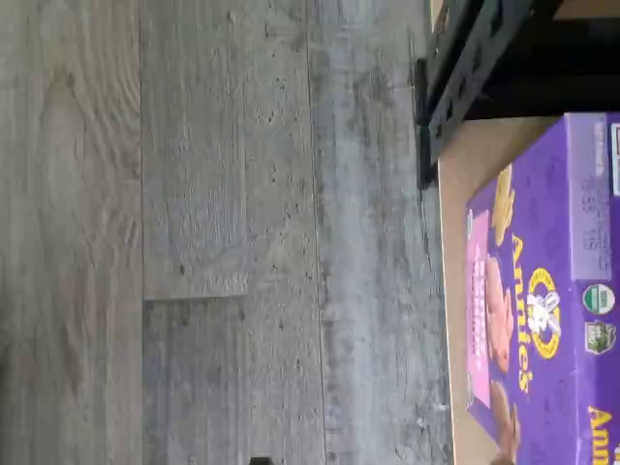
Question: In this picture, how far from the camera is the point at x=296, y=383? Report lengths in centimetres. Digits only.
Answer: 45.9

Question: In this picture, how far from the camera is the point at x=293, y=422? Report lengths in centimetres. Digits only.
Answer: 45.6

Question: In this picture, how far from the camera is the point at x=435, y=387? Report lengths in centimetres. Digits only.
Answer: 45.5

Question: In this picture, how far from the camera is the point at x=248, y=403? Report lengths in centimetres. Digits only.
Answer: 45.9

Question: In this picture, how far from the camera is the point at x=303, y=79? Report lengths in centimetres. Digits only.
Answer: 48.9

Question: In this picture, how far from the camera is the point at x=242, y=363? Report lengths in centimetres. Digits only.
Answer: 46.2

